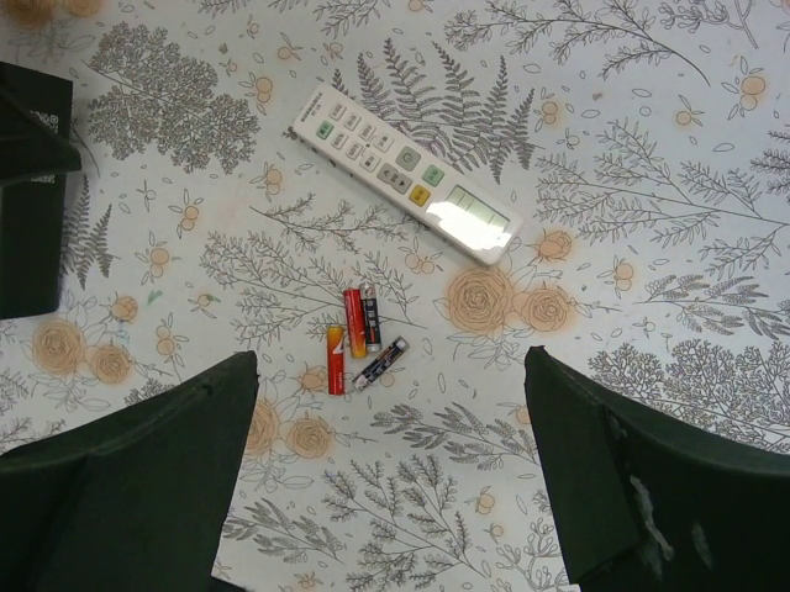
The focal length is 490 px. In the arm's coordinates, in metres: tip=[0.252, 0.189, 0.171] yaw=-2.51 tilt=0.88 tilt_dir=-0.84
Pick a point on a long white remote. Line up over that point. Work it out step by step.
Long white remote: at (417, 181)
Spot straight below the gripper: (423, 331)
Gap right in the image: about -0.003 m
Gap up in the image: about 0.089 m
Image right, in the arm's axes = (cos(yaw), sin(yaw)) = (cos(-2.51), sin(-2.51)) = (-0.807, -0.590)
Image up, in the arm's axes = (-sin(yaw), cos(yaw)) = (0.590, -0.807)
Move = gap right * image right + gap up * image up = -0.003 * (-0.807, -0.590) + 0.089 * (0.590, -0.807) = (0.055, -0.070) m
Target = tip + move = (0.252, 0.189) + (0.055, -0.070) = (0.307, 0.119) m
Length of the move = sqrt(0.055^2 + (-0.070)^2) = 0.089 m
Lined up already (within 0.02 m)? 0.089 >= 0.02, so no
